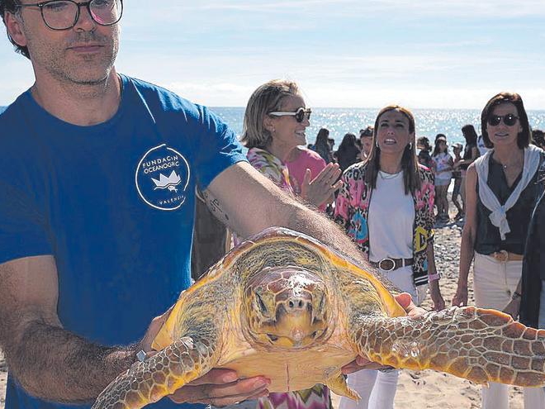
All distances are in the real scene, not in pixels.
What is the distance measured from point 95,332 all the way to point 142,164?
66 cm

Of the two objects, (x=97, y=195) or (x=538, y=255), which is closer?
(x=97, y=195)

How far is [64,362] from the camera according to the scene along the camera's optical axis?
1.77 meters

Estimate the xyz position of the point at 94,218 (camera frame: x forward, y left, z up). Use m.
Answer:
(2.05, 0.65, -0.05)

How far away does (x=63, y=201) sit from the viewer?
2.02 m

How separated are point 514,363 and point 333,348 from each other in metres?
0.58

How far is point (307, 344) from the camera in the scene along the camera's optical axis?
1.80 m

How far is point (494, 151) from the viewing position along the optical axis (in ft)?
14.5

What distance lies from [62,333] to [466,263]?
3.60 metres

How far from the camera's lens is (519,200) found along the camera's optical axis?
13.6 feet

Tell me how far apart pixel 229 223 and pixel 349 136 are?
32.7 ft

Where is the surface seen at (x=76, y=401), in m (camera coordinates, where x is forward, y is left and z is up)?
(1.91, 0.67, -0.67)

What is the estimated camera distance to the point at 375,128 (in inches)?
177

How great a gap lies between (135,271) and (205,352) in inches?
18.3

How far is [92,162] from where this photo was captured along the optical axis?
2.07 metres

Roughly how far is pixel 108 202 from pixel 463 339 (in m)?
1.32

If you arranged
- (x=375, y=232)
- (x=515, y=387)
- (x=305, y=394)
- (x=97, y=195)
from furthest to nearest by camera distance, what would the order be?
(x=515, y=387), (x=375, y=232), (x=305, y=394), (x=97, y=195)

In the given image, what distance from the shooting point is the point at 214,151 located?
2.37 metres

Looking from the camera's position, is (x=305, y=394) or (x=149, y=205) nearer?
(x=149, y=205)

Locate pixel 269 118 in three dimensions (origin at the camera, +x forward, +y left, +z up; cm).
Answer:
(404, 2, 62)

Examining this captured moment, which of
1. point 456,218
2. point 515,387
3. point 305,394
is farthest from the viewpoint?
point 456,218

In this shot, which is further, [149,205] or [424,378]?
[424,378]

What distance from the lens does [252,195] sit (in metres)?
2.35
